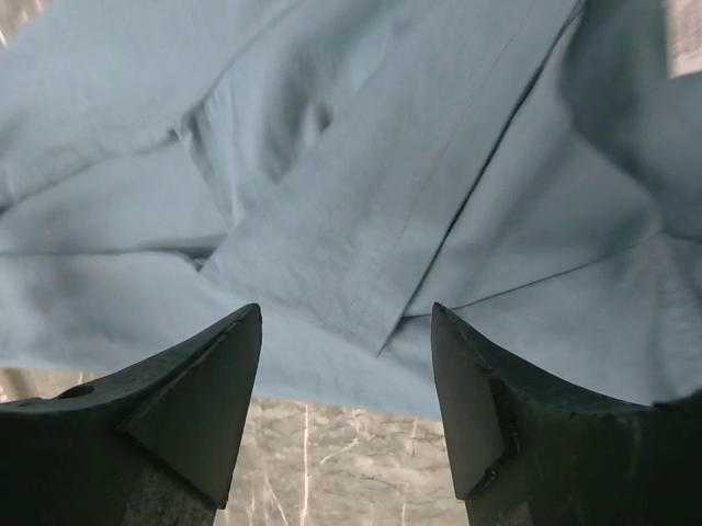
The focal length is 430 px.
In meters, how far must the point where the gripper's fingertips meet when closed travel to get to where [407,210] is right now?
0.075

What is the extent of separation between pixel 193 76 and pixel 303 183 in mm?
90

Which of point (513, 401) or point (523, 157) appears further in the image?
point (523, 157)

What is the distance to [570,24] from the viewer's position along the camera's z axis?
0.151 m

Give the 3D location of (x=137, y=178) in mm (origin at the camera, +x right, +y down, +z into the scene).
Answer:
(-152, -56, 292)

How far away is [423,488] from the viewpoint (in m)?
0.258

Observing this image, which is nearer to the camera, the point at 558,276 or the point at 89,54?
the point at 558,276

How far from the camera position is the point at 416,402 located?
0.238 metres

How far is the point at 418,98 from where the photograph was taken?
0.608ft

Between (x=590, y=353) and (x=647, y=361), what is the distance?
0.068ft

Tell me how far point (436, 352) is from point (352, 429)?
0.159 meters

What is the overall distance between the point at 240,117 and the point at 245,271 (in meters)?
0.087

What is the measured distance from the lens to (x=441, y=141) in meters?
0.187

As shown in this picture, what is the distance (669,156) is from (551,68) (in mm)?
52

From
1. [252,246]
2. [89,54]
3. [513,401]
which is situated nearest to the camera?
[513,401]

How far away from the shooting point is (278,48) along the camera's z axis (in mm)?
210

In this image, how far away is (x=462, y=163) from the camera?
185 mm

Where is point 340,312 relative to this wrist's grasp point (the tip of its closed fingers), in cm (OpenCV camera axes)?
(-0.6, 1.1, 9.5)

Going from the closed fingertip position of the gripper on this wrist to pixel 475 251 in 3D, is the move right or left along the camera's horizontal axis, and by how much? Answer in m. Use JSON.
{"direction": "right", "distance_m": 0.057}

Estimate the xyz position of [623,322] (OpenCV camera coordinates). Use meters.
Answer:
(0.107, 0.025, 0.173)

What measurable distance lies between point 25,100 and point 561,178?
0.373 meters

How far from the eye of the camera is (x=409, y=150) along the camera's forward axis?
0.639ft

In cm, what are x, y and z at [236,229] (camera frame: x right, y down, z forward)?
(-7.3, -1.8, 25.3)

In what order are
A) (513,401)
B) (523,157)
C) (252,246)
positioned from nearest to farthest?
(513,401) → (523,157) → (252,246)

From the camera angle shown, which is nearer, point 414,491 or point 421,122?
point 421,122

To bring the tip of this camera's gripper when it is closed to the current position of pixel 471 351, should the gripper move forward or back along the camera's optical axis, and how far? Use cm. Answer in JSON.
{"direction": "back", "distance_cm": 5.0}

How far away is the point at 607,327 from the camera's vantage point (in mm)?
177
